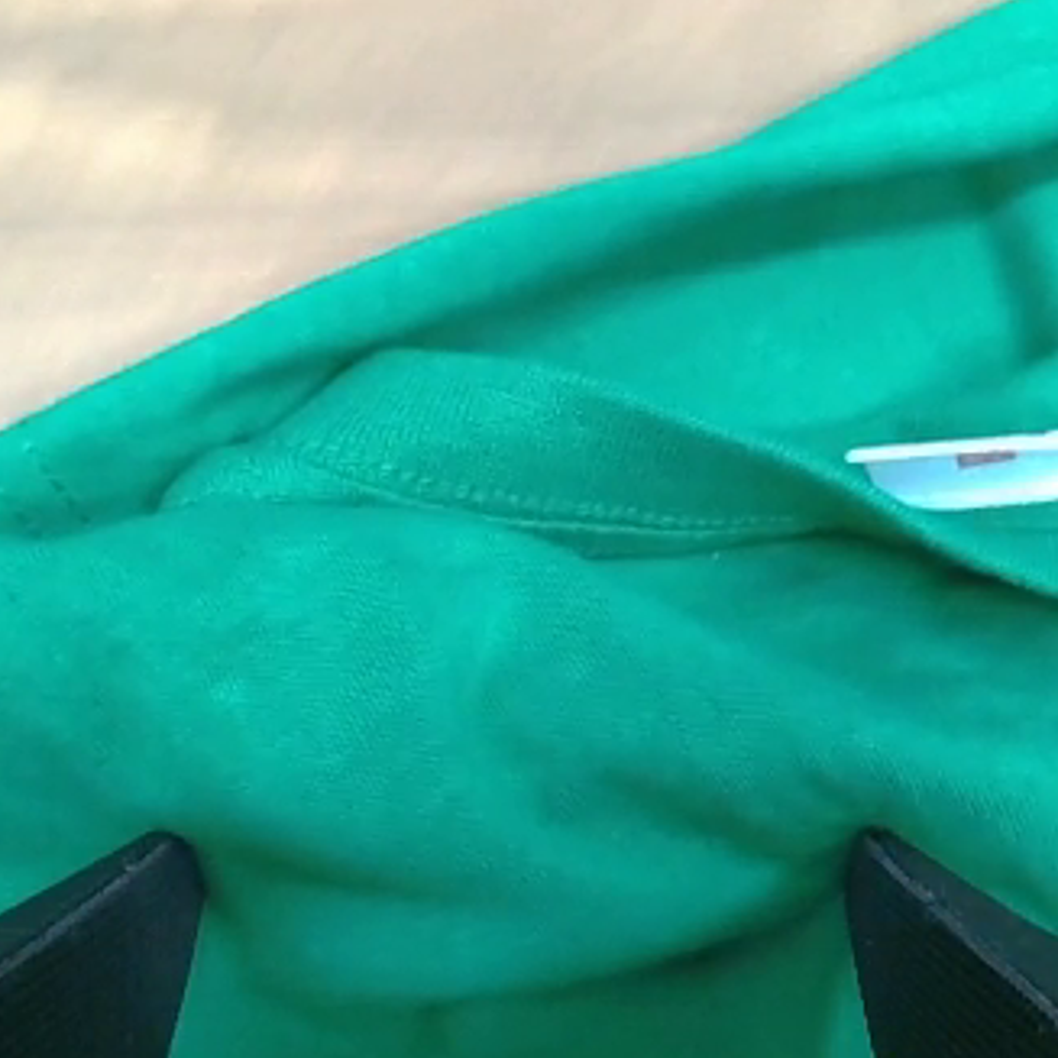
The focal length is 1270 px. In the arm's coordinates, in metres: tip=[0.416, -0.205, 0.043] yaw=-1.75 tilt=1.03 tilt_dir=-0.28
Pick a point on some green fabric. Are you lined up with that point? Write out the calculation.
Green fabric: pixel (470, 590)
Going straight down, the gripper lands at: (513, 864)
Offset right in the picture: about -0.006 m
Offset up in the picture: about 0.031 m
Picture right, in the arm's axes = (cos(yaw), sin(yaw)) = (cos(-1.75), sin(-1.75)) = (-0.178, -0.984)
Picture up, in the arm's axes = (-sin(yaw), cos(yaw)) = (0.984, -0.178)
Move = offset right * picture right + offset up * picture up = -0.006 * (-0.178, -0.984) + 0.031 * (0.984, -0.178) = (0.032, 0.000) m
Goal = tip + move = (0.416, -0.205) + (0.032, 0.000) = (0.448, -0.205) m
Distance to move = sqrt(0.032^2 + 0.000^2) = 0.032 m
Lined up (within 0.02 m)? 0.032 >= 0.02, so no
